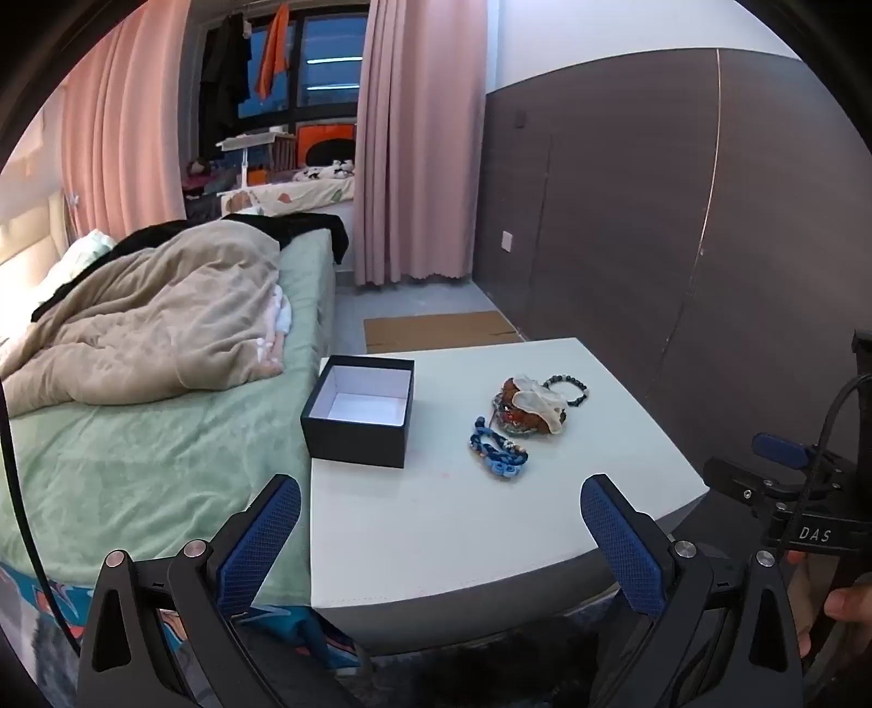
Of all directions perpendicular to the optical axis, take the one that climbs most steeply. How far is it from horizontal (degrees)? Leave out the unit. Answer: 58
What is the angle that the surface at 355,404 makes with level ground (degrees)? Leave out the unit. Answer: 3
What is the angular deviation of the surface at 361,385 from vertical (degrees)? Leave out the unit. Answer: 2
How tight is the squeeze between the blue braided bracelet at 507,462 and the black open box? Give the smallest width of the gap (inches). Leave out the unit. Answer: 3
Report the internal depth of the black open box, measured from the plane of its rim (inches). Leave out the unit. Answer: 2
